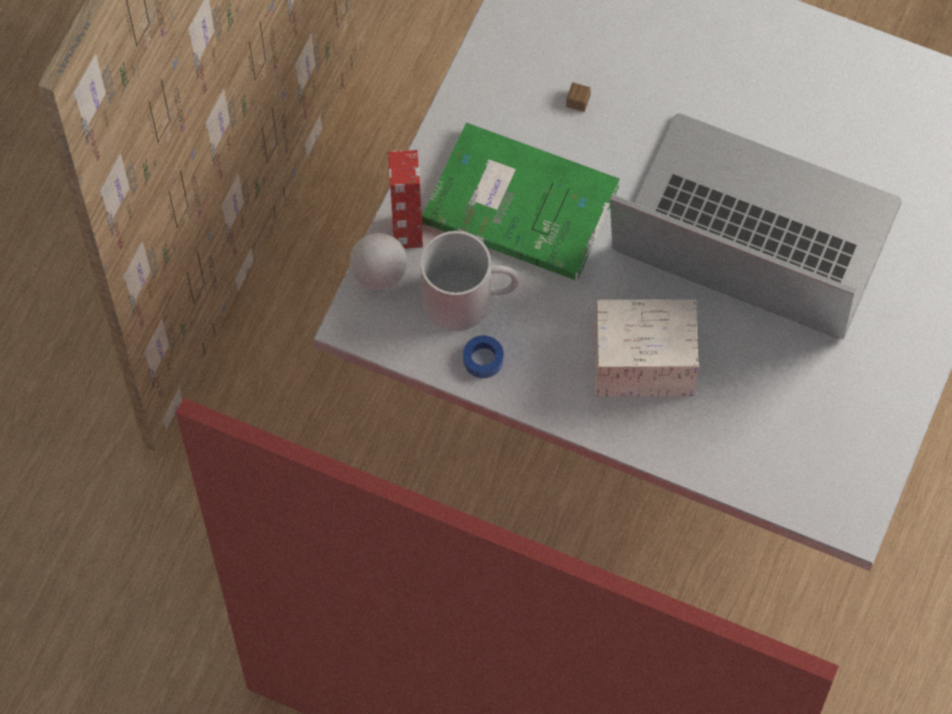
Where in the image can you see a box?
(645, 348)

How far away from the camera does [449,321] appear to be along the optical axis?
371.5 cm

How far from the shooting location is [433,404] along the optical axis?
14.565ft

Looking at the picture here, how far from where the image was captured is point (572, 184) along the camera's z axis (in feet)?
12.480

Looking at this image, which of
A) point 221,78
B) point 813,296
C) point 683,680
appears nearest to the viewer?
point 683,680

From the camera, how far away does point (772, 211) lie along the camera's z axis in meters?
3.798

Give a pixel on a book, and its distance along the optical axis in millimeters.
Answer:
(522, 201), 3794 millimeters

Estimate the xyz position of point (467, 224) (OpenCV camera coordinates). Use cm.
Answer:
(-1.2, -17.5, 378.1)

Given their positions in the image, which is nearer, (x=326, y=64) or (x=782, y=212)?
(x=782, y=212)

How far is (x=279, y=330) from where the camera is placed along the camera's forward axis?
14.731ft

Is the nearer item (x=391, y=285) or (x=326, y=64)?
(x=391, y=285)

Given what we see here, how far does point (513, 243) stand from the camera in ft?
12.368

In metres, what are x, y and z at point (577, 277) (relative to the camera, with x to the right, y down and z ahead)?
(0.134, -0.105, 3.762)

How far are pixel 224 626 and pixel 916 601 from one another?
1.043m

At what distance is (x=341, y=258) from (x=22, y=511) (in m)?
0.643

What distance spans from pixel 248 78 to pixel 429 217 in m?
0.476

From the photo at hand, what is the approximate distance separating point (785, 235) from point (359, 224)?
0.982 m

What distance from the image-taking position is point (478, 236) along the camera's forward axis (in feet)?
12.383

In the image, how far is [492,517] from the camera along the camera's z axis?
4365 mm
